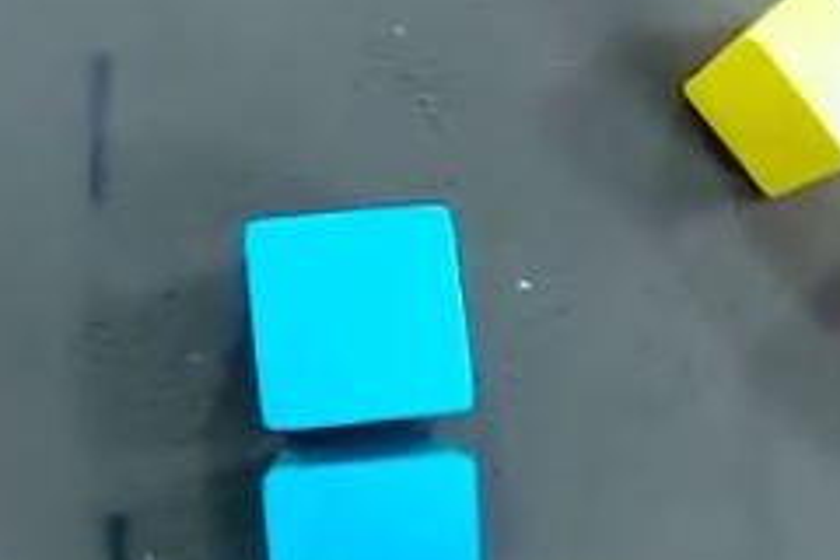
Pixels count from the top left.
<question>which direction does the yellow cube at (799,92) need to be dragged to reach the blue cube at (358,288), right or left?</question>
<answer>Left.</answer>
<question>Is the blue cube at (358,288) thinner than 70 mm in width?</question>
<answer>Yes.</answer>
<question>Vertically in the image, from the yellow cube at (799,92) to the blue cube at (358,288): up or down?</question>
<answer>Down.</answer>
